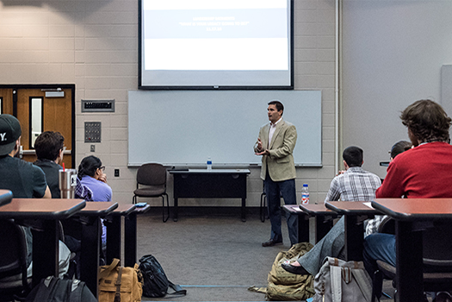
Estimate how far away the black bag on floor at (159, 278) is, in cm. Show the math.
Edges: (143, 255), (182, 296)
Real span ≈ 35.0 cm
Span in the image = √((182 − 143)² + (296 − 255)²) = 57 px
Focal length ≈ 470 px
Distance from the camera = focal length × real span ÷ span in the image = 470 × 35.0 ÷ 57 = 288.6 cm
